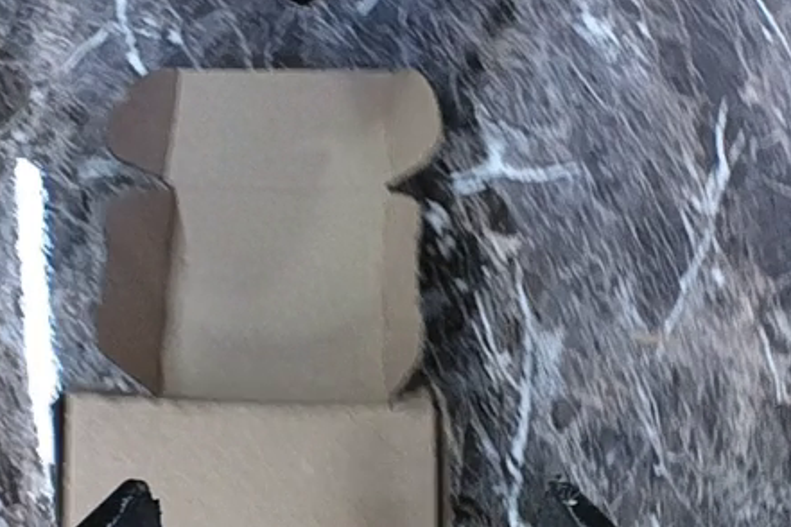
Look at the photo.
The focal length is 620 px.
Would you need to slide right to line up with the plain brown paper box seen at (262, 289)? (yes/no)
No
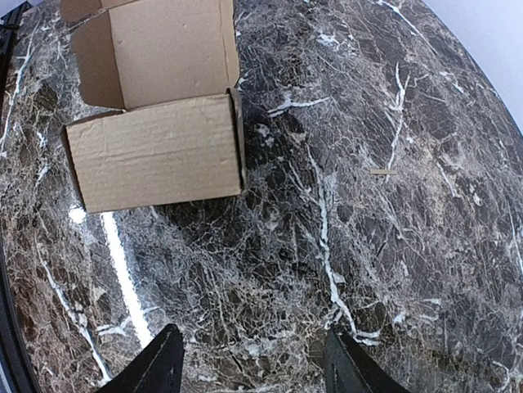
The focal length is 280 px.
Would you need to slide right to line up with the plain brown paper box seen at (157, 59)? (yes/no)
No
